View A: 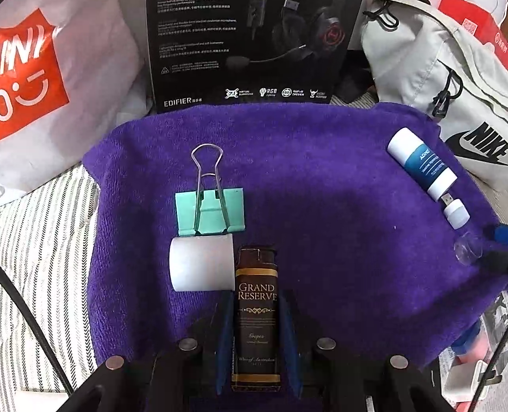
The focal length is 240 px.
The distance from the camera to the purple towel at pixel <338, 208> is 6.7 inches.
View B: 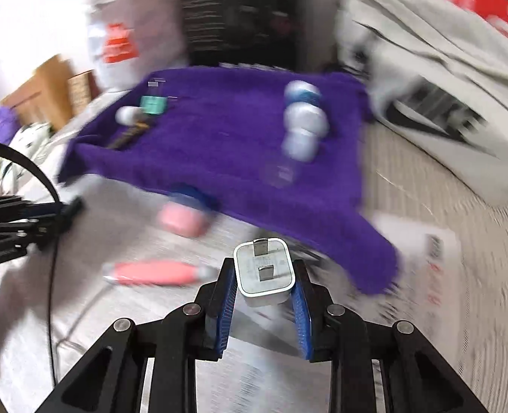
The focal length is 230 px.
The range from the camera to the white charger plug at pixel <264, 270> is 3.9 inches.
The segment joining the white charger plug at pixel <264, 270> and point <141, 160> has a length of 5.7 inches.
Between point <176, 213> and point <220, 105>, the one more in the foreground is point <176, 213>.
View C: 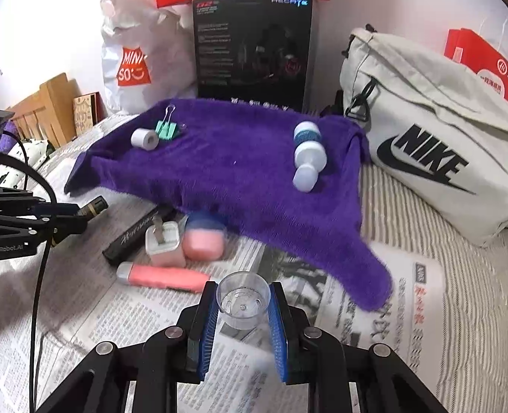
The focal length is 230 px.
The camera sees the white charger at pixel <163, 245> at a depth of 6.2 inches.
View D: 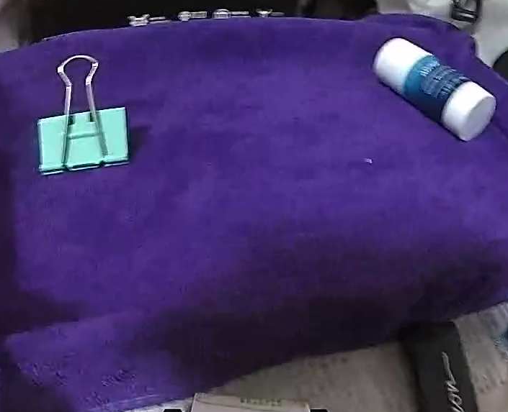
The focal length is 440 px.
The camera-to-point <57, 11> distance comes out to 10.8 inches.
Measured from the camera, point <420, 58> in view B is 6.2 inches away.
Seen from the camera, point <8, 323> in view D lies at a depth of 4.8 inches.
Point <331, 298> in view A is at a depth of 5.1 inches.
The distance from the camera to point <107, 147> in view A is 5.8 inches.
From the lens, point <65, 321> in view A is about 4.1 inches away.
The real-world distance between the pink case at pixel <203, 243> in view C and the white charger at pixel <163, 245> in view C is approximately 1.2 inches.
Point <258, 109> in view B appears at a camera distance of 10.7 inches.
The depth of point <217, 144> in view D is 8.5 inches.
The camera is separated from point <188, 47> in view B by 13.3 inches.
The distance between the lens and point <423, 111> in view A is 8.8 inches.
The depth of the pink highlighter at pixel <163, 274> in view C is 6.1 inches.
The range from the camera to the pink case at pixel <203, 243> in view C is 6.8 inches.
